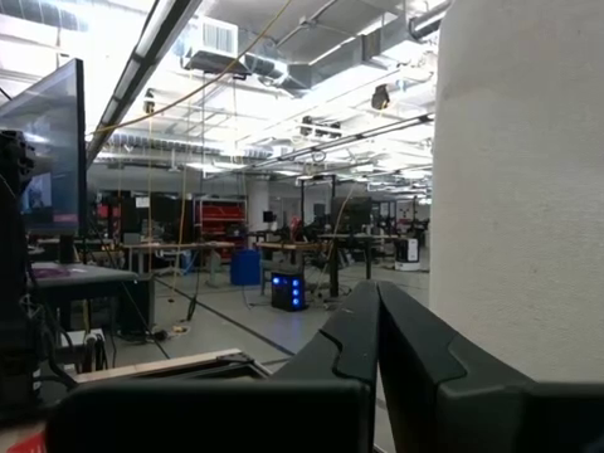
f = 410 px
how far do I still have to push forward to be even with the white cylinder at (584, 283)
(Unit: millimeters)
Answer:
46
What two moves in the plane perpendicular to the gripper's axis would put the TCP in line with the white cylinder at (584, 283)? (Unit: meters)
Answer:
right by 0.086 and down by 0.020
